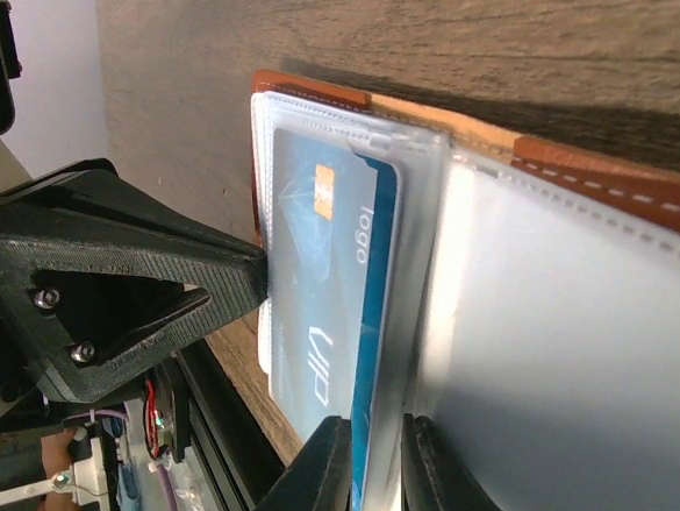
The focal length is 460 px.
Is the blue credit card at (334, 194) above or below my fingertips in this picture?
above

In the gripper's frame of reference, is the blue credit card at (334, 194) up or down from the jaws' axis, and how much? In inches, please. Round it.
up by 2

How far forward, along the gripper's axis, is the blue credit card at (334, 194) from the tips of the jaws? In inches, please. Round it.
1

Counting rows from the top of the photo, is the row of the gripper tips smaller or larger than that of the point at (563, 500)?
smaller

